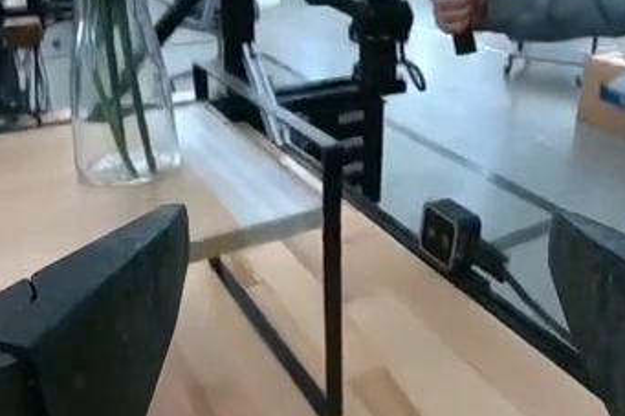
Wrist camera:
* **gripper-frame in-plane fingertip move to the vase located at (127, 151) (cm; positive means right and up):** (-12, -6)
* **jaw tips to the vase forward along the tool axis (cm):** 21
